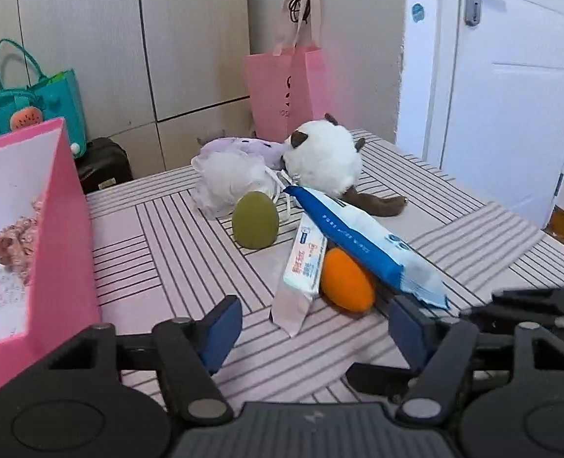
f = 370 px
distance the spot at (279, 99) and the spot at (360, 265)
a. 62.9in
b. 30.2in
b
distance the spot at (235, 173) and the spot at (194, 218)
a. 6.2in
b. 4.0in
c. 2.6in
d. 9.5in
c
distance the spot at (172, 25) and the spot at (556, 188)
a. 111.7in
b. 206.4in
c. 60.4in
c
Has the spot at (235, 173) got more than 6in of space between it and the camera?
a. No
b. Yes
b
